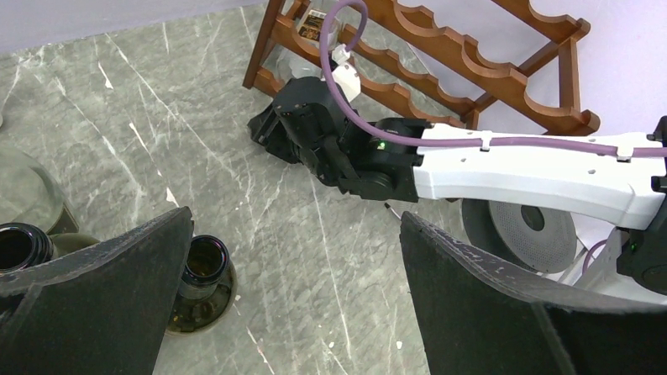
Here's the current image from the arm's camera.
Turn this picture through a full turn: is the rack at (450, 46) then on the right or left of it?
right
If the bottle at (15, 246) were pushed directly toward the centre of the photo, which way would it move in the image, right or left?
right
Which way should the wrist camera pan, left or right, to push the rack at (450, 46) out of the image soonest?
left
